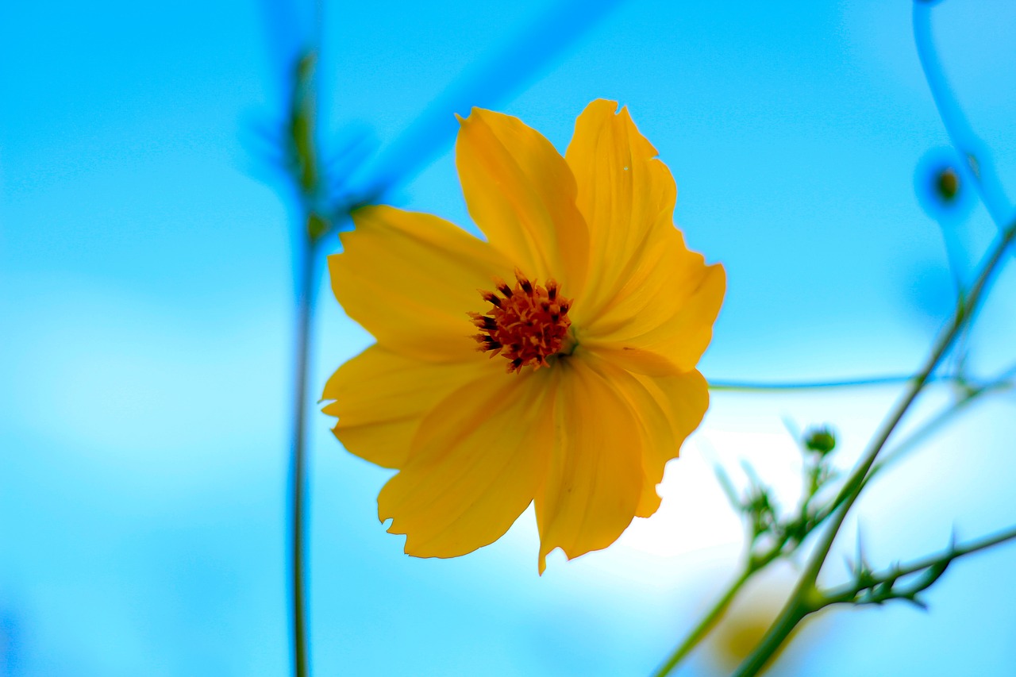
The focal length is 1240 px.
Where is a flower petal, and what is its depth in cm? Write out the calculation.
Location: (616, 194)
Edge pixels: (616, 102), (616, 294)
Size in the image = 294 − 102 = 192 px
True size ≈ 2.1 cm
Distance from the camera = focal length × true size ÷ size in the image = 1240 × 2.1 ÷ 192 = 13.6 cm
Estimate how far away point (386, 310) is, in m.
0.15
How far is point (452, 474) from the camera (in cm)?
14.6
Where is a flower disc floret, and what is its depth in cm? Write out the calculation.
Location: (523, 322)
Edge pixels: (476, 348), (570, 301)
Size in the image = √((570 − 476)² + (348 − 301)²) = 105 px
True size ≈ 1.3 cm
Distance from the camera = focal length × true size ÷ size in the image = 1240 × 1.3 ÷ 105 = 15.4 cm
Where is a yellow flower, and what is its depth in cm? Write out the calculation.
Location: (526, 340)
Edge pixels: (449, 556), (608, 101)
Size in the image = √((608 − 449)² + (556 − 101)²) = 482 px
True size ≈ 5.6 cm
Distance from the camera = focal length × true size ÷ size in the image = 1240 × 5.6 ÷ 482 = 14.4 cm
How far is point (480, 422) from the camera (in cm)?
14.9
